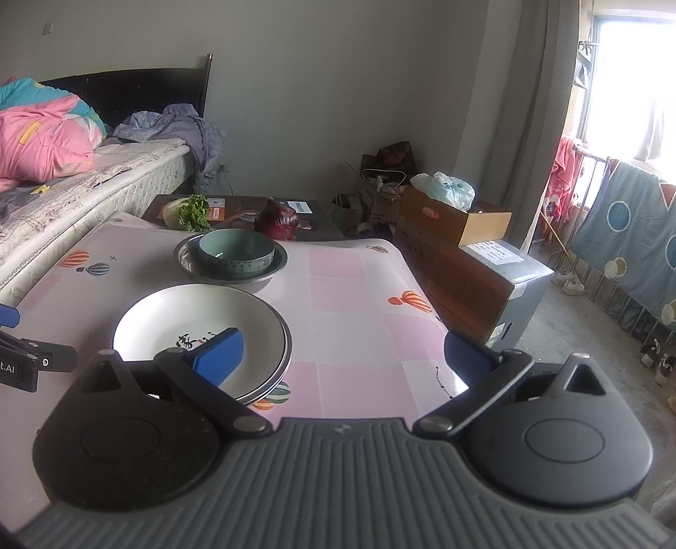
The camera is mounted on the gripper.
The direct distance between the white plate @ (x=195, y=335) and pixel (x=527, y=153) works out to 1.54 metres.
The difference in camera distance, pixel (x=306, y=30) minus the white plate @ (x=195, y=335), is 1.20 metres.
The segment joining pixel (x=306, y=30) and pixel (x=188, y=179) has a length of 1.13 metres.
The camera sees pixel (x=586, y=229) at a depth of 1.88 metres.
The 3D distance between pixel (x=331, y=125) and pixel (x=395, y=85) comes to 0.48 metres.
Along the camera's viewing axis, pixel (x=331, y=125) is 1.84 metres out.
The vector from pixel (x=586, y=229) to pixel (x=214, y=73) has a length of 2.79 metres.
